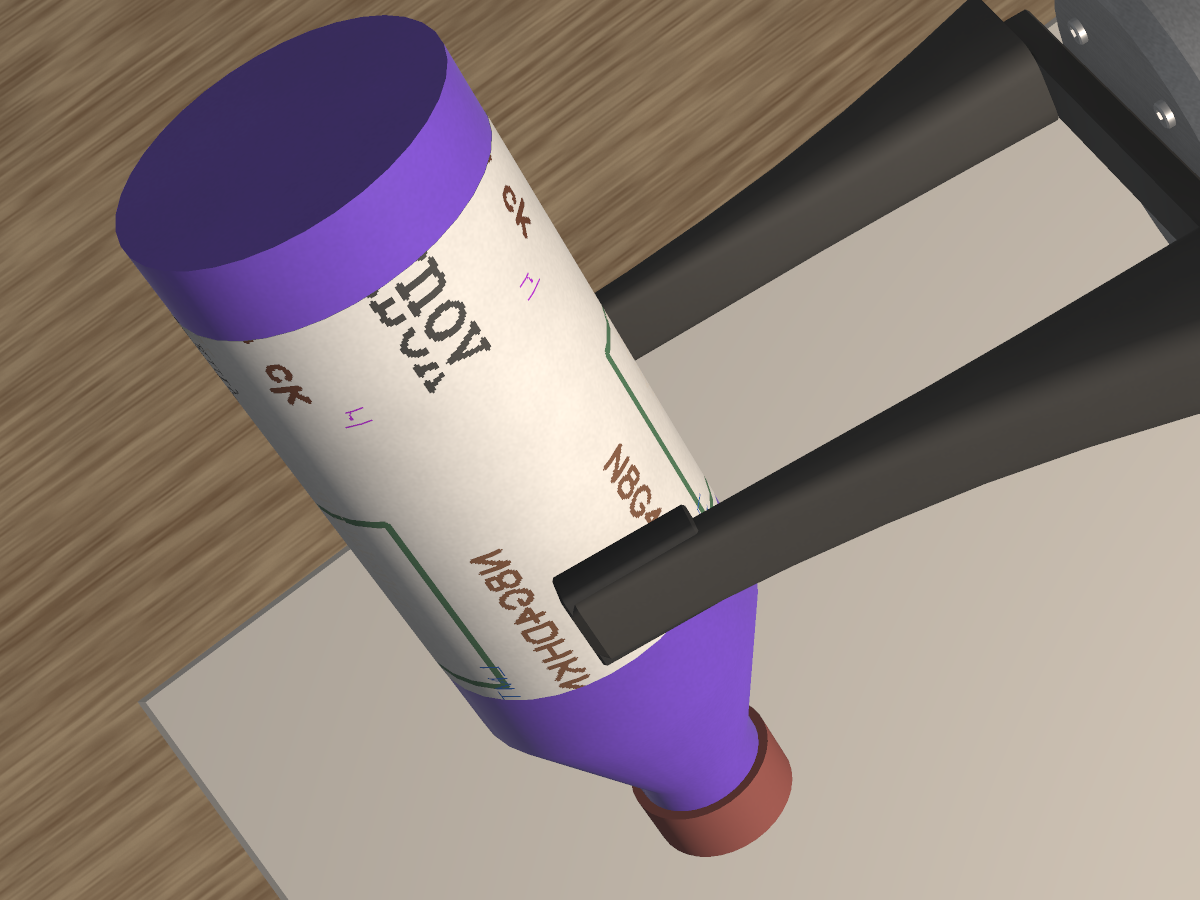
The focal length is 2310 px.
- what is distance of the point at (509, 251) to the camera
Reply in plain English.
- I'd estimate 364 millimeters.
- What depth does the camera see the bottle at (451, 401) at? Reply in plain English.
- Roughly 365 millimeters from the viewpoint.
- I need the actual distance from the bottle at (451, 401) to the point at (1066, 279), not the on-screen one. Reply in plain English.
- roughly 377 millimeters
- Tell me how far into the scene the point at (409, 632) sits, measured from the camera. Reply in plain English.
- About 679 millimeters.
- In this picture, how far from the camera is the point at (1066, 279)? Reply in plain English.
- It's roughly 700 millimeters from the lens.
- Give me the range from the camera to the point at (614, 259). Reply in plain English.
- It's roughly 1490 millimeters from the lens.
